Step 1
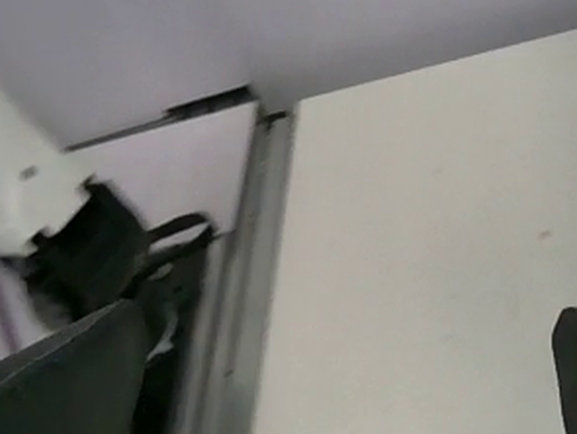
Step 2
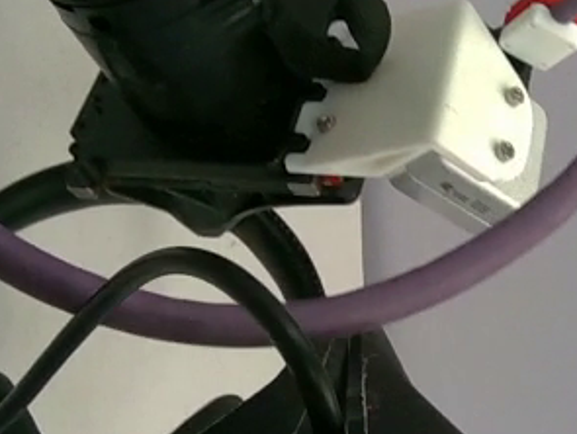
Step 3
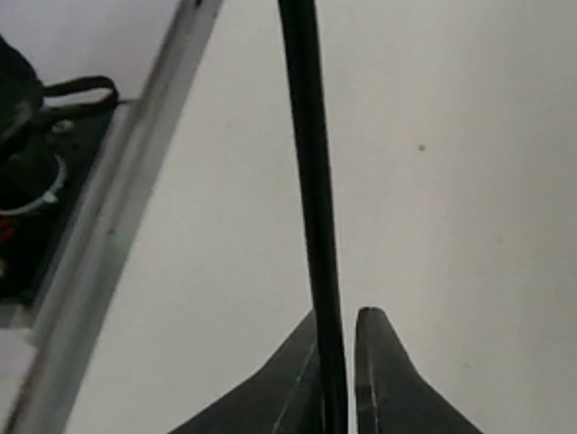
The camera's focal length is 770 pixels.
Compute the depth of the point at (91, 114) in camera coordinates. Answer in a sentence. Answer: From where the picture was taken, the point at (91, 114) is about 68.2 centimetres away.
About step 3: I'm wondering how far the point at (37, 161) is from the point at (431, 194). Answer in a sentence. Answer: The point at (37, 161) lies at a distance from the point at (431, 194) of about 29.3 centimetres.
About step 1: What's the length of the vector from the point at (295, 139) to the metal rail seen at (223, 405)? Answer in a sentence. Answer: The segment joining the point at (295, 139) and the metal rail seen at (223, 405) has a length of 28.2 centimetres.
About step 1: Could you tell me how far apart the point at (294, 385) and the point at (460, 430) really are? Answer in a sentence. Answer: A straight line from the point at (294, 385) to the point at (460, 430) would be 12.3 centimetres long.
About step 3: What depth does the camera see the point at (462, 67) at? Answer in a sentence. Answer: The point at (462, 67) appears at a camera distance of 61.4 centimetres.
